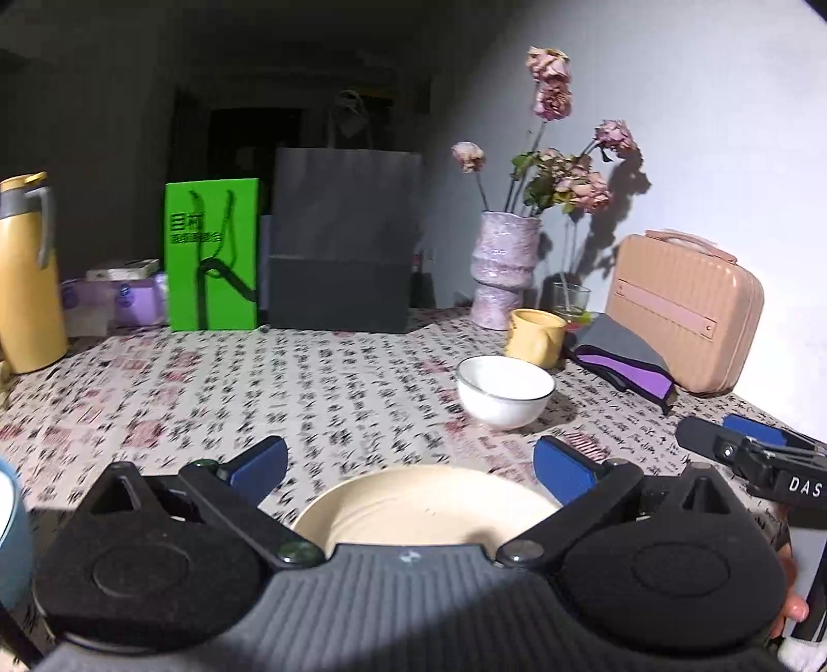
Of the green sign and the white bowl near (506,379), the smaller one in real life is the white bowl.
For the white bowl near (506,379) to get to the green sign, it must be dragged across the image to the left.
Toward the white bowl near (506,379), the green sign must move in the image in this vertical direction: down.
